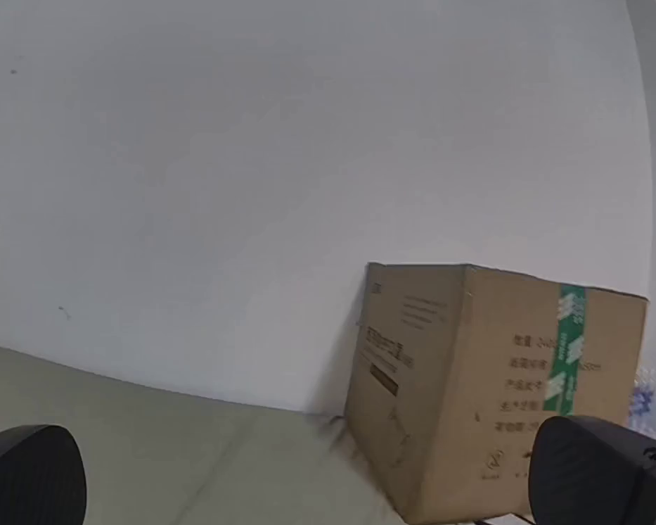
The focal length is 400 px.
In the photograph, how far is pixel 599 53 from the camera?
1.54 meters

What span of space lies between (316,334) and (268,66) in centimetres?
88.3

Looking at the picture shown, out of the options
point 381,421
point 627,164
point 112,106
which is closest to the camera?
point 381,421

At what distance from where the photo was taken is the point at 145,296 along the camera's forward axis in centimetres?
112.8

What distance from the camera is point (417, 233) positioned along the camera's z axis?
1.31 meters

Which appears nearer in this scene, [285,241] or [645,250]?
[285,241]

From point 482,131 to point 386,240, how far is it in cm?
56.9

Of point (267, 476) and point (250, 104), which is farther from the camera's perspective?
point (250, 104)

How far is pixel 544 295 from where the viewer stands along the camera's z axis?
69.0 cm

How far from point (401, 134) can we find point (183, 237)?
0.79 meters

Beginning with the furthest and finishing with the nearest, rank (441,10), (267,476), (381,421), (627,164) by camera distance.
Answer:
(627,164) → (441,10) → (381,421) → (267,476)

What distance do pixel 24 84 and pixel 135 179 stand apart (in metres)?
0.58

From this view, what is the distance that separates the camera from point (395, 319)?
96.2 centimetres

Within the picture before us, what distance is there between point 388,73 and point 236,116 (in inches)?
21.74

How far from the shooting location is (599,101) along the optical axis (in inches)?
59.98

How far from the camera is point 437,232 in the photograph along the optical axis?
132.3 cm

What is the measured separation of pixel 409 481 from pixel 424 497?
52mm

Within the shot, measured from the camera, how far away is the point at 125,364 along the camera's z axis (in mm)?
1111

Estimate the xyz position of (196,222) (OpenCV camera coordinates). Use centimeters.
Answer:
(-39.7, -12.0, 116.1)

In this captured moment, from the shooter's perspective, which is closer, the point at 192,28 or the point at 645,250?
the point at 192,28

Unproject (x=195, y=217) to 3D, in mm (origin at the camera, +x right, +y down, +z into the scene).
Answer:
(-402, -135, 1159)

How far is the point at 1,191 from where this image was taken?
1016 mm

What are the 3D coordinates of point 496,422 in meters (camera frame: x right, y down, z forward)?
(0.313, 0.299, 0.670)
